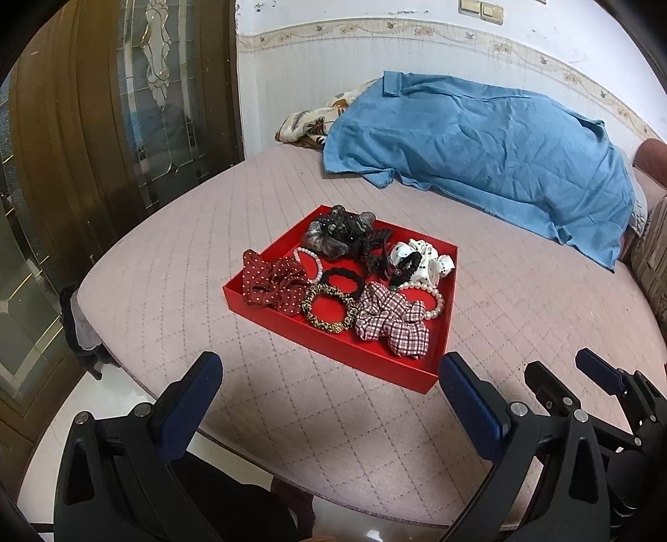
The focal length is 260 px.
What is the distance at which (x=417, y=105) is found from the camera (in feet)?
2.10

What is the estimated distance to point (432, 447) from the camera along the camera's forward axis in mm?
180

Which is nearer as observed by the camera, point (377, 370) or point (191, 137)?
point (377, 370)

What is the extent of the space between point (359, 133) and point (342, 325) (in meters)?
0.59

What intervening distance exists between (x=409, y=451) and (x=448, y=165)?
0.63m

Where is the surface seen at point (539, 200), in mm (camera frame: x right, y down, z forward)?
(555, -212, 493)

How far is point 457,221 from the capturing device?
49.3cm

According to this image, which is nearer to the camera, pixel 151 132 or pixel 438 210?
pixel 438 210

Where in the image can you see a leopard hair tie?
[329,309]

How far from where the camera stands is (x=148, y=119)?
0.61m

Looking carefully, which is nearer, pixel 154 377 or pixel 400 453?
pixel 400 453

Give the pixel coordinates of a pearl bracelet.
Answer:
(430,300)

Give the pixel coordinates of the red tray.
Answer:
[334, 338]

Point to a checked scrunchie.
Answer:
(392,321)

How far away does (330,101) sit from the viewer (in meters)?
0.79

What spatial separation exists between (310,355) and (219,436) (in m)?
0.12

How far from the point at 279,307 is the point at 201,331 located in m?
0.10

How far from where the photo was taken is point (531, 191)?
1.618 feet

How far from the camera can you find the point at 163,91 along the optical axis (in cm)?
60.2

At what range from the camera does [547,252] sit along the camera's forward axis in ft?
1.41

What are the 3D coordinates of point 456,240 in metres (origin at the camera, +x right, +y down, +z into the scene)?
(0.233, -0.073, 0.434)

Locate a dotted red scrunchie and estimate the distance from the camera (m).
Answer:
[275,284], 0.257 m
